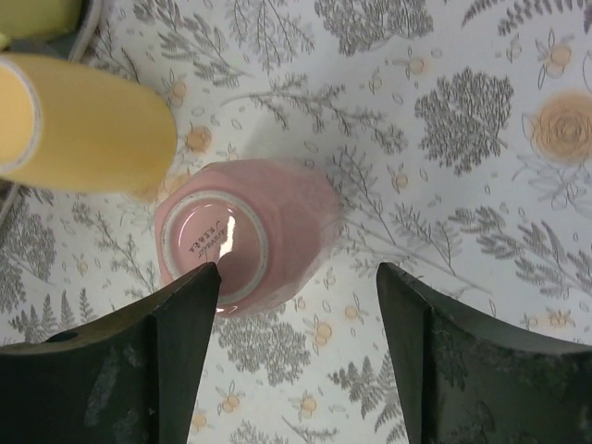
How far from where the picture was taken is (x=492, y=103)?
221 mm

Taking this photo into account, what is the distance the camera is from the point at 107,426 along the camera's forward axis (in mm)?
69

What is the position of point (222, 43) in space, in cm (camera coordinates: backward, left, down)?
(-25.0, 5.4, -12.6)

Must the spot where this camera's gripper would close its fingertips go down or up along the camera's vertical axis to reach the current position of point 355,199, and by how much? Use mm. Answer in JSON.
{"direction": "up", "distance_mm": 37}

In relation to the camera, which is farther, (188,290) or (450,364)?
(188,290)

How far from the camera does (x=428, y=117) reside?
229mm

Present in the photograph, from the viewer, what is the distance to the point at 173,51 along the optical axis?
258mm

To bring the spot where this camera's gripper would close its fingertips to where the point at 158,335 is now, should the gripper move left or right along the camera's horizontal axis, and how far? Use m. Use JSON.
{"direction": "left", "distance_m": 0.032}

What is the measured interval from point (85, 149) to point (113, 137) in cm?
1.9

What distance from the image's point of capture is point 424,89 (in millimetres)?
228

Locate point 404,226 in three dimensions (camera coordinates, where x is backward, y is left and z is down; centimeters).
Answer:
(-24.0, -7.0, 0.0)

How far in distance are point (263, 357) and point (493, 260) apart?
6.91 inches

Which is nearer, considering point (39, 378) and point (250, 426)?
point (39, 378)

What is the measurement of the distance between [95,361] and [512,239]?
238mm

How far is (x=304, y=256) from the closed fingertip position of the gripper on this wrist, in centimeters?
1.6

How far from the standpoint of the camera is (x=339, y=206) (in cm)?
24.6

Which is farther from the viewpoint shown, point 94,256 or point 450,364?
point 94,256

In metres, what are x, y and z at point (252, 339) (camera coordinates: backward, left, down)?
(-0.273, 0.036, 0.086)

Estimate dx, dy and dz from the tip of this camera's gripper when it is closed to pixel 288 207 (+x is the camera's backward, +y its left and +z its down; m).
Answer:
(-0.009, 0.003, -0.027)

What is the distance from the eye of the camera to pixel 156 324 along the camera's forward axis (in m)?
0.09

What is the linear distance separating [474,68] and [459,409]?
0.21 meters

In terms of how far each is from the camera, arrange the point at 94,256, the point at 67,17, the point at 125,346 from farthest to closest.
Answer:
the point at 94,256, the point at 67,17, the point at 125,346

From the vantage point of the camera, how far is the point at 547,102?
21.5 cm

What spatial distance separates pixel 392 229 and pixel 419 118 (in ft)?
0.24

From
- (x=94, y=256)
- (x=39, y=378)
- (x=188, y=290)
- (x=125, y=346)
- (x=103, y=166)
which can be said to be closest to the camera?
(x=39, y=378)

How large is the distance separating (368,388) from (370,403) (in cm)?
1.2

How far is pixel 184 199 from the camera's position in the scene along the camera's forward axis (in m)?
0.16
